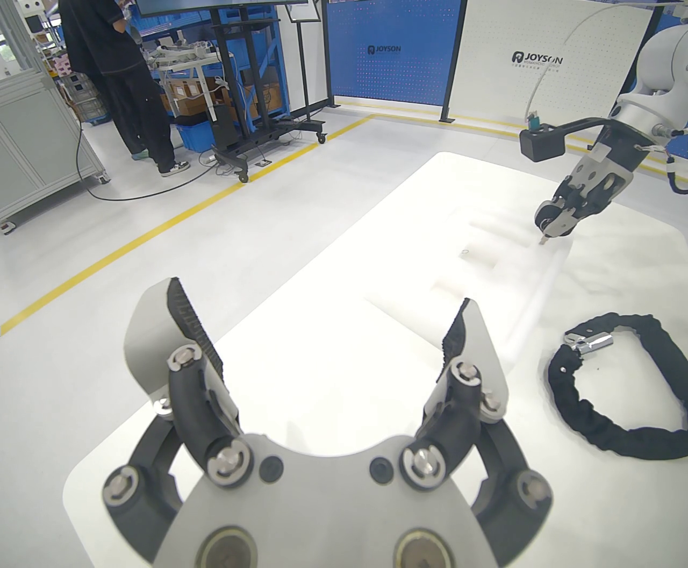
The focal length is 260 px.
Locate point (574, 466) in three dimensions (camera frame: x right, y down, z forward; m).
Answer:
(0.248, 0.179, 0.235)

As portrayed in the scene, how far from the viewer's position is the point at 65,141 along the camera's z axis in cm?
186.2

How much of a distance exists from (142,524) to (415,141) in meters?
2.86

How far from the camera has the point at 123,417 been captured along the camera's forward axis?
85.3 centimetres

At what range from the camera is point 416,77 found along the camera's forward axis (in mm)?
2610

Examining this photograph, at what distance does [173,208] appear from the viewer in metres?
1.80

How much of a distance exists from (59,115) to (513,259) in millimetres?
3009

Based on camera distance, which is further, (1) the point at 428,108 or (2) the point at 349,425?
(1) the point at 428,108

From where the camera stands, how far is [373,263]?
42.8cm

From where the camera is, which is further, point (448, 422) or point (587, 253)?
point (587, 253)

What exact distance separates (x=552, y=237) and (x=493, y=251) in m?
0.08

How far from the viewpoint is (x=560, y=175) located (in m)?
1.82

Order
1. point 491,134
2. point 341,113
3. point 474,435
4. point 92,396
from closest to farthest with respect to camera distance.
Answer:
point 474,435 → point 92,396 → point 491,134 → point 341,113

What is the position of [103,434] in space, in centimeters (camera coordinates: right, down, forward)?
(-76.6, 49.4, 81.7)

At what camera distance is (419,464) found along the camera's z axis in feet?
0.19

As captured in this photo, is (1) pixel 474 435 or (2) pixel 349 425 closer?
(1) pixel 474 435

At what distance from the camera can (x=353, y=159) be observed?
2164 millimetres

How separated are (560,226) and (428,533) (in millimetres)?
459

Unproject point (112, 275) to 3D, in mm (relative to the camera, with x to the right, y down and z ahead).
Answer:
(-1177, -73, 1351)

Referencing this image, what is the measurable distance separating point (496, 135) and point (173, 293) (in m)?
3.20

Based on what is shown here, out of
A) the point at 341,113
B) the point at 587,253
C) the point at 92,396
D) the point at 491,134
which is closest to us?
the point at 587,253

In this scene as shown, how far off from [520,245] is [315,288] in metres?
0.34

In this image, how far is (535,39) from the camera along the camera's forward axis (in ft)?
6.24
